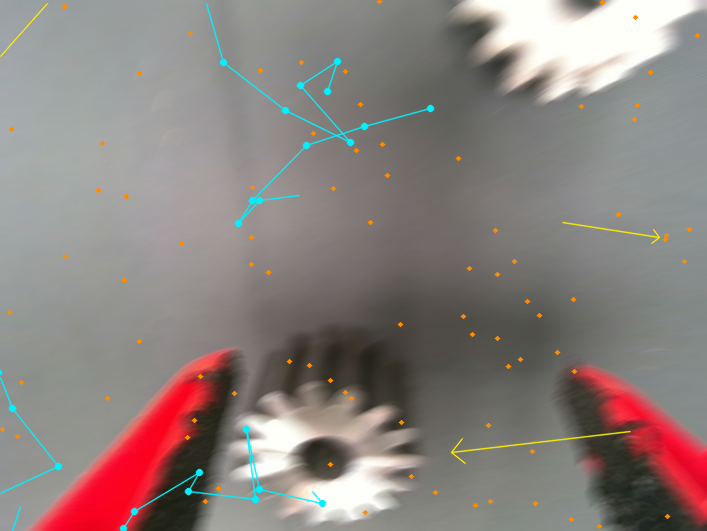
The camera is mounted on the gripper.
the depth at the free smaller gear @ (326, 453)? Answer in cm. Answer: about 11.8 centimeters
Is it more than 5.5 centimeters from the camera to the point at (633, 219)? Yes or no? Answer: yes
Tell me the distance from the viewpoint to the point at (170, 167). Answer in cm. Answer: about 11.7 centimeters
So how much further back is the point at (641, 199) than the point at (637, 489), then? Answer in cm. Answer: about 4.5 centimeters
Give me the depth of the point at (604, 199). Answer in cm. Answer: about 11.5 centimeters
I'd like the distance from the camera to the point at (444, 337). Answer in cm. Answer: about 13.4 centimeters
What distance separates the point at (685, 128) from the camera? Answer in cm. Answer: about 10.6 centimeters
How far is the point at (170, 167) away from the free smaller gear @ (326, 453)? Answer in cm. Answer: about 8.9 centimeters
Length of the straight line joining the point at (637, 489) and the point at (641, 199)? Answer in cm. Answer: about 7.7 centimeters
